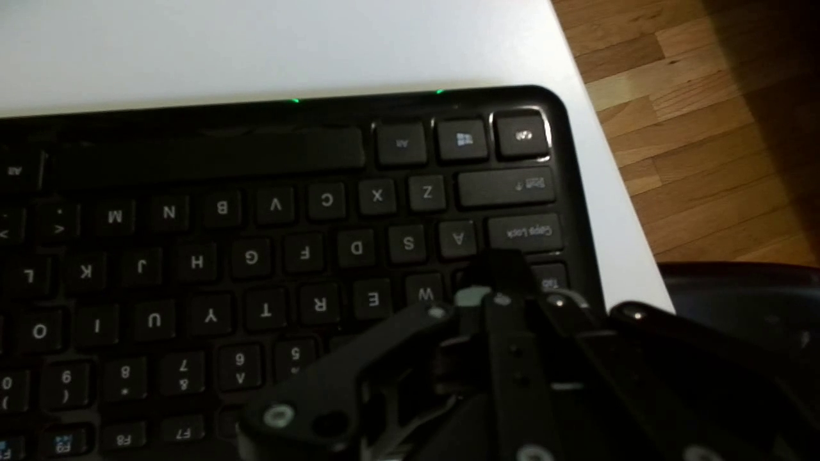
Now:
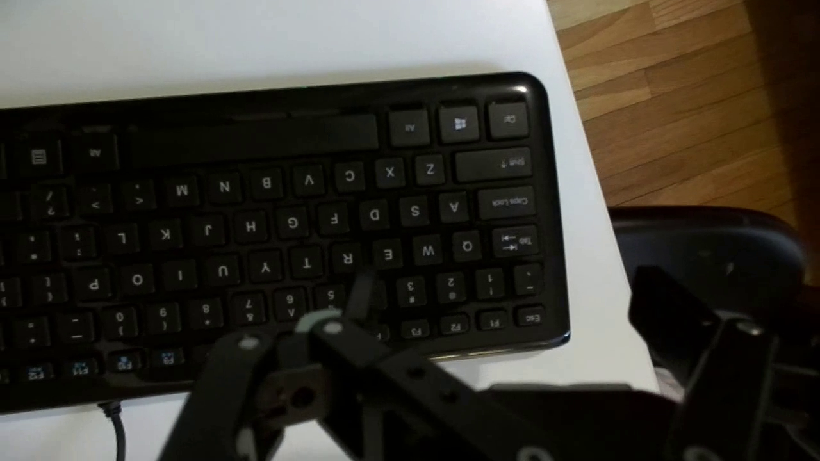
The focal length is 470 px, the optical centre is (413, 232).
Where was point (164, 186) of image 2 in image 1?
[94, 211]
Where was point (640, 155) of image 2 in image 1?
[657, 243]
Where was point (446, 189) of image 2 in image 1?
[447, 218]
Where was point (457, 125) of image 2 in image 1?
[460, 141]
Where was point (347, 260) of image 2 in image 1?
[320, 306]
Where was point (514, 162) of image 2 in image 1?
[532, 184]
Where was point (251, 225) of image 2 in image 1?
[197, 260]
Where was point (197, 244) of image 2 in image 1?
[125, 285]
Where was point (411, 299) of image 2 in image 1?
hidden
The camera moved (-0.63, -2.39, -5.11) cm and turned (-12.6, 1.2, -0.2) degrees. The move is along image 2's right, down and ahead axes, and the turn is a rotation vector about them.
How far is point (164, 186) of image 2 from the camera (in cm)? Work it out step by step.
Same point in image 1: (94, 211)
Lens distortion: small
Corrected for the turn = (94, 211) rotated by (12.6, -1.2, 0.2) degrees = (68, 102)
Shift in x = 68 - 164 = -96 px
Pixels from centre = 68 - 413 = -345 px
Depth = (focal length × move right - pixels from centre × move ahead) / shift = (470 × (-0.63) - (-345) × (-5.11)) / (-96) = (-296.1 - 1762.95) / (-96) = -2059.05 / (-96) = 21.4 cm
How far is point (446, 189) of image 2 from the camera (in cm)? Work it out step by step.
Same point in image 1: (447, 218)
Lens distortion: small
Corrected for the turn = (447, 218) rotated by (12.6, -1.2, 0.2) degrees = (438, 112)
Shift in y = 112 - 189 = -77 px
Pixels from centre = 112 - 232 = -120 px
Depth = (focal length × move down - pixels from centre × move ahead) / shift = (470 × (-2.39) - (-120) × (-5.11)) / (-77) = (-1123.3 - 613.2) / (-77) = -1736.5 / (-77) = 22.6 cm
